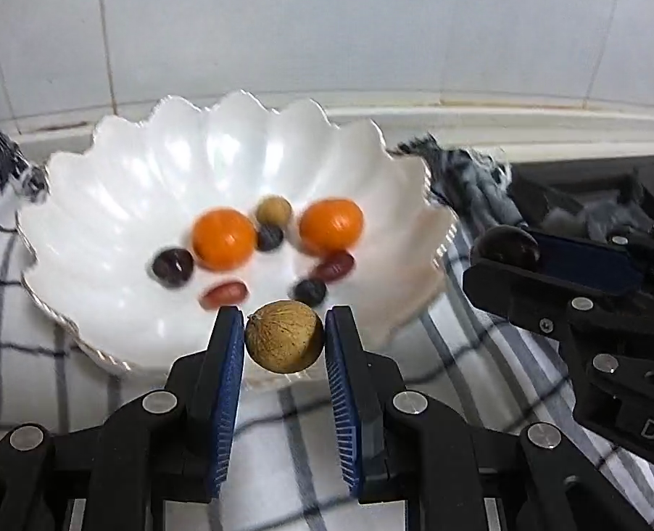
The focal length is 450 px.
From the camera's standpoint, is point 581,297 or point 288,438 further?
point 288,438

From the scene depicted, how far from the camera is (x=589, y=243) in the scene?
148 mm

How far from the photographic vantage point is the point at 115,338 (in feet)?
0.744

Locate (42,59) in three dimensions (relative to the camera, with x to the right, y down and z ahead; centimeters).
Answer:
(-25.1, -17.6, 30.4)

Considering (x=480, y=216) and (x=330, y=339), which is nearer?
(x=330, y=339)

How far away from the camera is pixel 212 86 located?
37.9 cm

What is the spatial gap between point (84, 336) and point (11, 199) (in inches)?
9.13

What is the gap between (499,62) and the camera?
0.443 m

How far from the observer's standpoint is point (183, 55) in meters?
0.348

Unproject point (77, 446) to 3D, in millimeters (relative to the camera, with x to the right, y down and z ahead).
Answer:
(-45, 35, 68)

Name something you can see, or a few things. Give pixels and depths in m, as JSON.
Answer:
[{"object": "scalloped white bowl", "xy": [115, 177], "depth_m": 0.317}, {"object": "brown longan", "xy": [283, 336], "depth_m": 0.122}]

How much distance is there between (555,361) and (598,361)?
0.206 m

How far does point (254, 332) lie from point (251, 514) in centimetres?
13.9

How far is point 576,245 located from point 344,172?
0.805 ft

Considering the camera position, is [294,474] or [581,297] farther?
[294,474]

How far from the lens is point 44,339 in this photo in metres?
0.254

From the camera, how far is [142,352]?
23.4 cm

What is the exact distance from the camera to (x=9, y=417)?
8.28 inches
